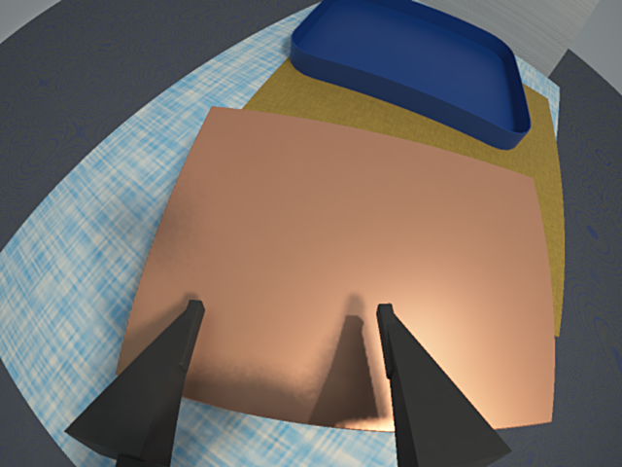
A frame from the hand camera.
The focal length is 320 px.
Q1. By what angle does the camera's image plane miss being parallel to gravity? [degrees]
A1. 65 deg.

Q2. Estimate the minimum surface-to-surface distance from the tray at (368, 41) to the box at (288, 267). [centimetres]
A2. 15 centimeters.

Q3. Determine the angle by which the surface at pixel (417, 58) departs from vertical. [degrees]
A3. 90 deg.

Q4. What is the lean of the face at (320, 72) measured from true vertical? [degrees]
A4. 0 deg.

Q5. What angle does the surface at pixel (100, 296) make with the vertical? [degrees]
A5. 90 deg.

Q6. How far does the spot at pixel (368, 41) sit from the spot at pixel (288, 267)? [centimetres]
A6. 45 centimeters.

